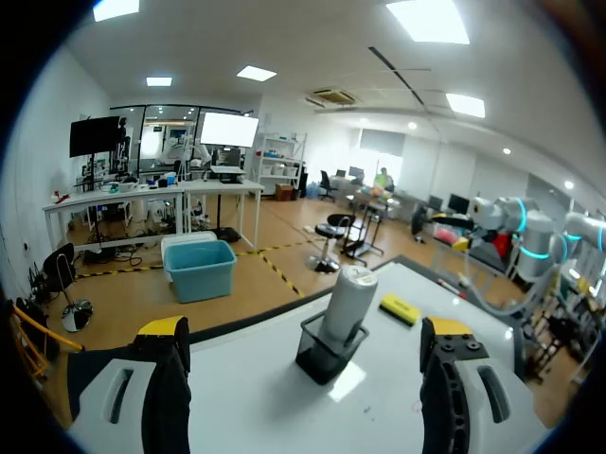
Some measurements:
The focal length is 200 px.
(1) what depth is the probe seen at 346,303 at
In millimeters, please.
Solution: 215
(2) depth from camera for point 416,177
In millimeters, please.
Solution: 4087
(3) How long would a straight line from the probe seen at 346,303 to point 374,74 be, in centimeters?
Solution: 322.7
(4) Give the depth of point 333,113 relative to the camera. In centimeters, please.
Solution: 439.5
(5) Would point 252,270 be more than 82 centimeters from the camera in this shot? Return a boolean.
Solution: True
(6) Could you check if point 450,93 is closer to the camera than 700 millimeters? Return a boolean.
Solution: False
